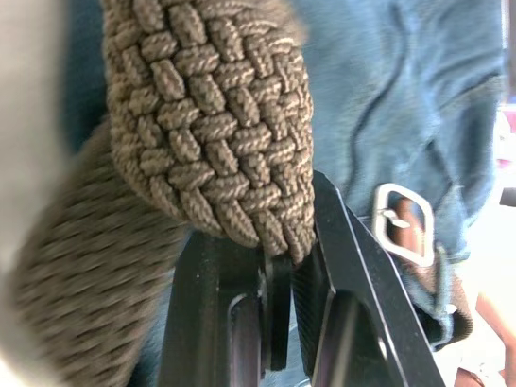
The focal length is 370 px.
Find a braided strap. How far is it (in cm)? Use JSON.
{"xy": [209, 100], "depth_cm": 5.8}
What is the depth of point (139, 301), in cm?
8.8
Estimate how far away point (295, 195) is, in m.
0.063
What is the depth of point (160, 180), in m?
0.060
